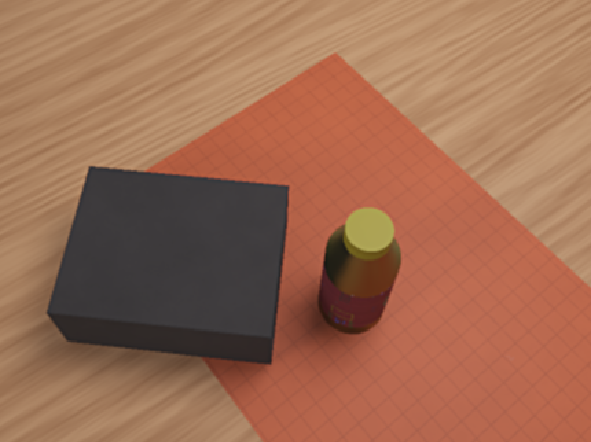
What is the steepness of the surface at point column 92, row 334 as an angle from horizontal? 90 degrees
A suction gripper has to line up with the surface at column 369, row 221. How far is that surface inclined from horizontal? 0 degrees
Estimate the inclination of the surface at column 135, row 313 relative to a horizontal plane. 0 degrees
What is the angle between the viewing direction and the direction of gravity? 27 degrees
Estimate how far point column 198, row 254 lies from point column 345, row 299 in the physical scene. 106 mm
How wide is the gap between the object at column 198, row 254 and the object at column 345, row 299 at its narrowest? 29 mm
